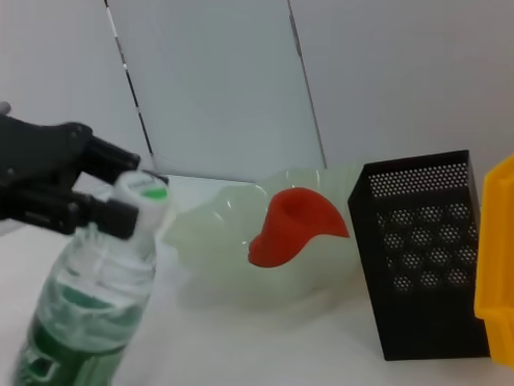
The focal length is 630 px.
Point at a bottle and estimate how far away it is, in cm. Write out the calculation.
Position in the image: (96, 291)
Opposite edges: (52, 269), (146, 303)
Apparent size = √((146 - 52)² + (303 - 269)²) = 100 px
Actual size ≈ 5.7 cm
Depth = focal length · actual size / apparent size = 630 · 5.7 / 100 = 35.9 cm
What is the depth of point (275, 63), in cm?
73.6
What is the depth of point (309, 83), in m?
0.705
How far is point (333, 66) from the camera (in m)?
0.669
